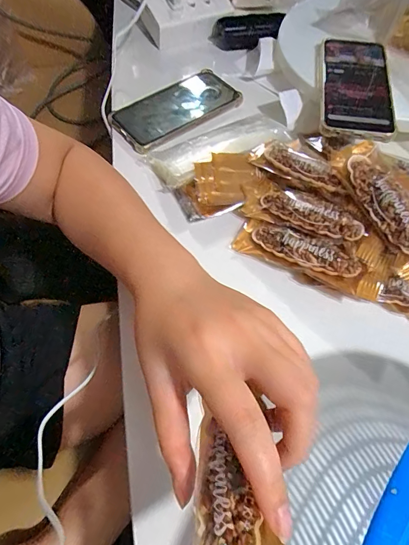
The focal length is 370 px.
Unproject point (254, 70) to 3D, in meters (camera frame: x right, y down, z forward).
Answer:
(0.071, -0.286, 0.521)

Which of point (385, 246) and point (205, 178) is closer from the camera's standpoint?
point (385, 246)

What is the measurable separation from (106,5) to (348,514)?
1089 millimetres

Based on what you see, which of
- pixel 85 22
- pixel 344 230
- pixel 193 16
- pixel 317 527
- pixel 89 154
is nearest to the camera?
pixel 317 527

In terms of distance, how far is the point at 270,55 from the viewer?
511 mm

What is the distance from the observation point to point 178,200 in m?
0.399

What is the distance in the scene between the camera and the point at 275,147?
394 mm

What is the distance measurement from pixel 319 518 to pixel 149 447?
0.430 feet

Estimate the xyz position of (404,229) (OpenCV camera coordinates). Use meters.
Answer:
(0.166, -0.036, 0.306)

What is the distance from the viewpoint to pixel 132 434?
0.946 ft

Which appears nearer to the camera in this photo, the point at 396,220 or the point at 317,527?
the point at 317,527

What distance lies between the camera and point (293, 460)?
168 millimetres

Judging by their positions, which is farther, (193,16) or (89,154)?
(193,16)

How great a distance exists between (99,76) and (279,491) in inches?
41.54

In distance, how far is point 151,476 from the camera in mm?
272

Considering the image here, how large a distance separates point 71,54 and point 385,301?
3.235 ft

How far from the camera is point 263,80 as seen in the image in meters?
0.507

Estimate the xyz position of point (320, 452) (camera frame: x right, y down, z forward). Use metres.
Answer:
(0.088, 0.137, 0.280)

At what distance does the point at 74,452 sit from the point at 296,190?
0.448 meters

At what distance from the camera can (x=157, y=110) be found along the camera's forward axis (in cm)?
47.2

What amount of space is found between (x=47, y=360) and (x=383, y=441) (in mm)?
449

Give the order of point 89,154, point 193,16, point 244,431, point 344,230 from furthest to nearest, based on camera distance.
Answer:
point 193,16, point 89,154, point 344,230, point 244,431

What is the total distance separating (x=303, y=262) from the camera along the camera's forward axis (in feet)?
1.097
